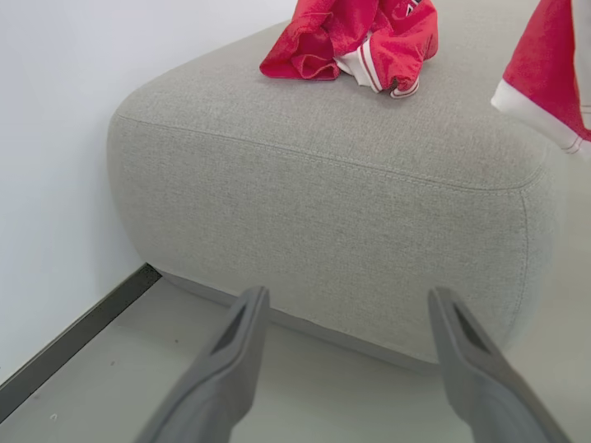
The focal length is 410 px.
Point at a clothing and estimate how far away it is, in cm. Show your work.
Pixel: (362, 28)
Endpoints: (295, 9), (436, 32)
Size in pixels = √((436 - 295)² + (32 - 9)²) = 143 px
Actual size ≈ 14.9 cm
Depth = focal length × actual size / size in pixels = 410 × 14.9 / 143 = 42.7 cm
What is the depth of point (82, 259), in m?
0.57
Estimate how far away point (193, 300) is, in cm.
68.0
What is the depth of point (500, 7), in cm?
73.7
